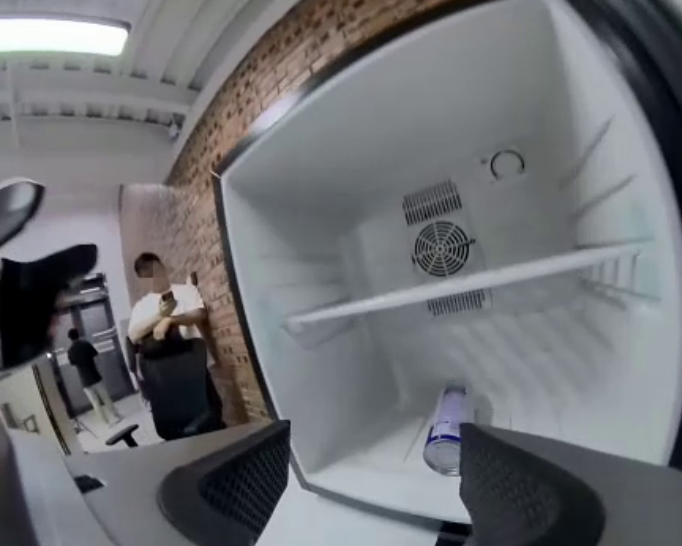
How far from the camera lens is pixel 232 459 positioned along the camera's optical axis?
5.3cm

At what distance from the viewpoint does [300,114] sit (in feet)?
0.699

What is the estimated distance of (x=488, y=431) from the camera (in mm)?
60

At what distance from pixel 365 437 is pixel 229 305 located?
1256 mm

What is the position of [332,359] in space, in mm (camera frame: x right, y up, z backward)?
(-15, -126, -337)

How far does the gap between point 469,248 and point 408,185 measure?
0.140 meters

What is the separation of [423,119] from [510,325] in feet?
0.964

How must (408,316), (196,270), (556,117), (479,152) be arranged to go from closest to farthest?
(556,117) < (479,152) < (408,316) < (196,270)

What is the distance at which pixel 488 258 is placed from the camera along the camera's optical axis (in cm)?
29.2

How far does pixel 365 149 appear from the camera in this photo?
28.5 centimetres

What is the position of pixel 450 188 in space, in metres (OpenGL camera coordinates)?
(0.158, 0.129, -0.325)

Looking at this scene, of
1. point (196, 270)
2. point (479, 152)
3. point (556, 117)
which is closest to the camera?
point (556, 117)

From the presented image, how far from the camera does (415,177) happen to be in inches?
13.85

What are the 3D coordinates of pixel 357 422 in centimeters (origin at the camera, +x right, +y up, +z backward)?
(2.1, -23.0, -32.6)

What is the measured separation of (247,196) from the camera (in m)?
0.305

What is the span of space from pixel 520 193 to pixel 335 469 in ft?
1.476

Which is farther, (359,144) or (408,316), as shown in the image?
(408,316)

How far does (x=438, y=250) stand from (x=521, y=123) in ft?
0.681

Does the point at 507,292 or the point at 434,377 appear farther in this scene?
the point at 434,377

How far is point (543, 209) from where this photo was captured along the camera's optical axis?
244 millimetres

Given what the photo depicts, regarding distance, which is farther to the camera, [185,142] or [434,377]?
[185,142]

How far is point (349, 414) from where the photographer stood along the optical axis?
323 millimetres

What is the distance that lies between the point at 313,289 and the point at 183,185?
190.6cm
